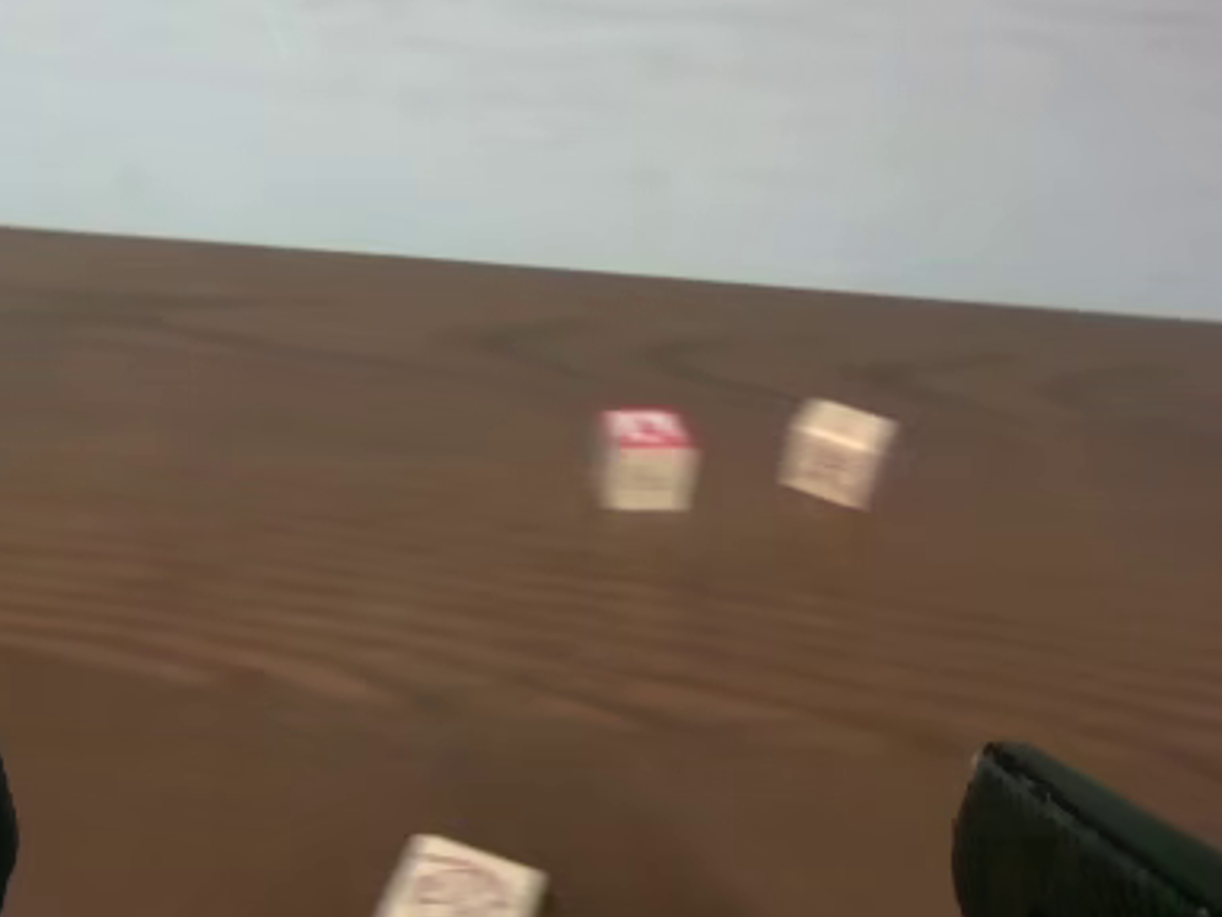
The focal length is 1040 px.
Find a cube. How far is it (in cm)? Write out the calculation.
Position in the image: (647, 456)
Edge pixels: (646, 409), (646, 511)
Size in the image = 511 - 409 = 102 px
Actual size ≈ 4.1 cm
Distance = focal length · actual size / size in the image = 1040 · 4.1 / 102 = 41.8 cm
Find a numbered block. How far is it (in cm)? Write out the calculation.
Position in the image: (838, 437)
Edge pixels: (821, 494), (849, 409)
Size in the image = √((849 - 821)² + (494 - 409)²) = 89 px
Actual size ≈ 3.7 cm
Distance = focal length · actual size / size in the image = 1040 · 3.7 / 89 = 43.2 cm
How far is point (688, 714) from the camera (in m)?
0.330
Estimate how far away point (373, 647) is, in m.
0.349
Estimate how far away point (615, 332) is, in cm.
55.3
